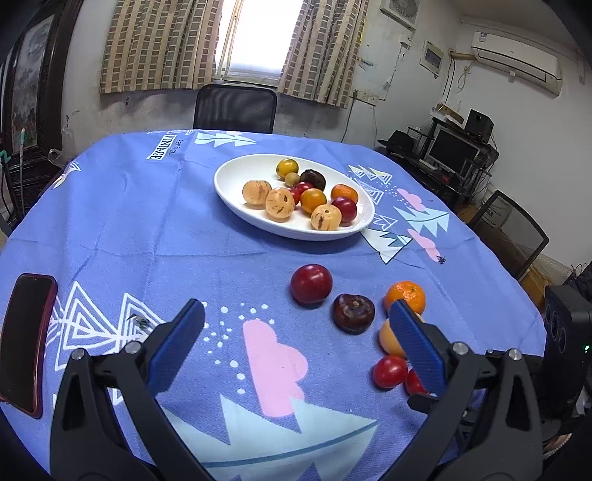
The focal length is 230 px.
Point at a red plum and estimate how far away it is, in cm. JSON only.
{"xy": [311, 284], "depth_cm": 20.4}
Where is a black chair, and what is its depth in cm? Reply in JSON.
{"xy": [235, 107], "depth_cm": 101.5}
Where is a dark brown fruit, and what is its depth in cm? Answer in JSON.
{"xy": [353, 313], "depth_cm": 19.8}
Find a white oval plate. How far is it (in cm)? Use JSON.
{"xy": [233, 178], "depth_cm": 36.2}
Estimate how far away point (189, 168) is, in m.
0.379
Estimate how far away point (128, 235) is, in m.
0.218
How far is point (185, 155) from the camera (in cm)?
41.6
